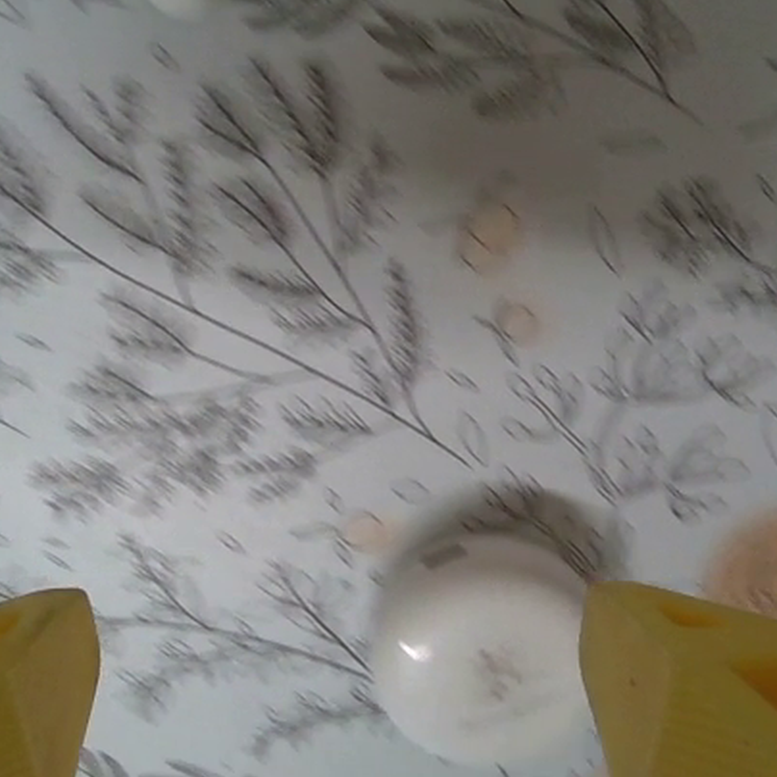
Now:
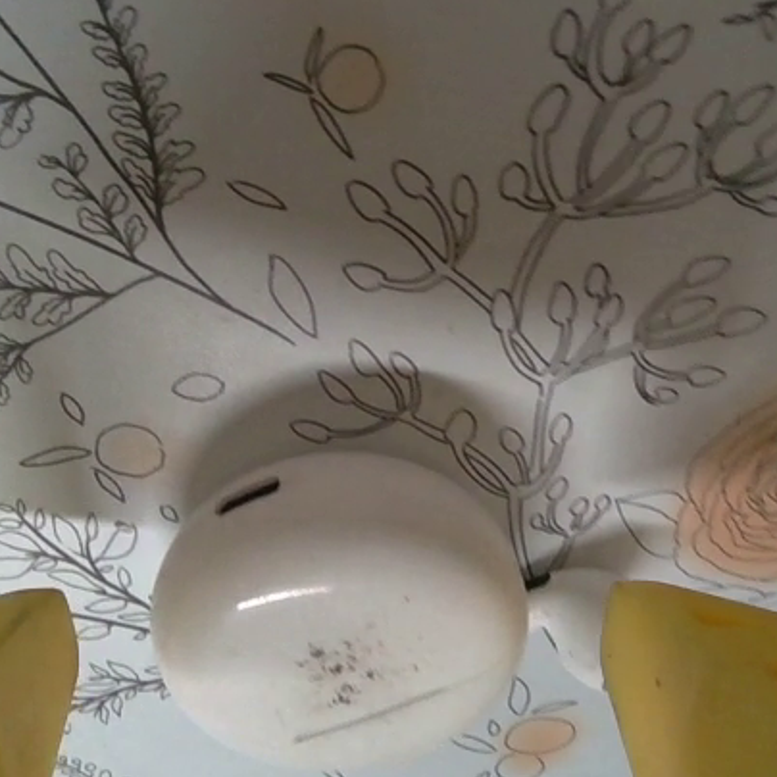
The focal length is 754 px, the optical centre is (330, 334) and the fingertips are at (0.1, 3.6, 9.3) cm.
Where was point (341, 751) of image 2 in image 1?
[490, 742]
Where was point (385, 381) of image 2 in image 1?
[521, 494]
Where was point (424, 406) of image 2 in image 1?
[542, 512]
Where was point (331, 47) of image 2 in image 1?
[509, 305]
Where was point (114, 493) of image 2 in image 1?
[345, 560]
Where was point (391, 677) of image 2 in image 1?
[528, 680]
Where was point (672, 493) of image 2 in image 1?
[694, 583]
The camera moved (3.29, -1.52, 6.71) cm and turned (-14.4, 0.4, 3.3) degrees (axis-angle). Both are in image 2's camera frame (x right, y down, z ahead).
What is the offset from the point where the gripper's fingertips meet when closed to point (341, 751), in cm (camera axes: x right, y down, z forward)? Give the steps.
Same point in image 1: (490, 742)
Lens distortion: small
Corrected for the turn = (490, 742) rotated by (14.4, -0.4, -3.3) degrees = (486, 513)
Disparity in y = 513 − 751 = -238 px
Pixels from centre = 513 − 334 = 179 px
Depth = (focal length × move down − pixels from centre × move ahead) ÷ disparity = (754 × (-1.52) − 179 × 6.71) ÷ (-238) = (-1146.08 − 1201.09) ÷ (-238) = -2347.17 ÷ (-238) = 9.9 cm
Right of the camera = (x − centre x) × depth ÷ focal length = (341 − 330) × 9.9 ÷ 754 = 0.1 cm
Down from the camera = (y − centre y) × depth ÷ focal length = (751 − 334) × 9.9 ÷ 754 = 5.5 cm
From the fingertips = (right, down, depth) − fingertips = (0.1, 5.5, 9.9) − (0.1, 3.6, 9.3) = (0.0, 1.9, 0.6) cm
Between the fingers? no
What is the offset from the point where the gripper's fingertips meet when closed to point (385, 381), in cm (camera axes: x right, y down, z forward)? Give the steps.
Same point in image 1: (521, 494)
Lens distortion: small
Corrected for the turn = (521, 494) rotated by (14.4, -0.4, -3.3) degrees = (515, 291)
Disparity in x = 515 − 385 = 130 px
Pixels from centre = 515 − 330 = 185 px
Depth = (focal length × move right − pixels from centre × move ahead) ÷ disparity = (754 × 3.29 − 185 × 6.71) ÷ 130 = (2480.66 − 1241.35) ÷ 130 = 1239.31 ÷ 130 = 9.5 cm
Right of the camera = (x − centre x) × depth ÷ focal length = (385 − 330) × 9.5 ÷ 754 = 0.7 cm
Down from the camera = (y − centre y) × depth ÷ focal length = (381 − 334) × 9.5 ÷ 754 = 0.6 cm
From the fingertips = (right, down, depth) − fingertips = (0.7, 0.6, 9.5) − (0.1, 3.6, 9.3) = (0.6, -3.0, 0.2) cm
Between the fingers? no
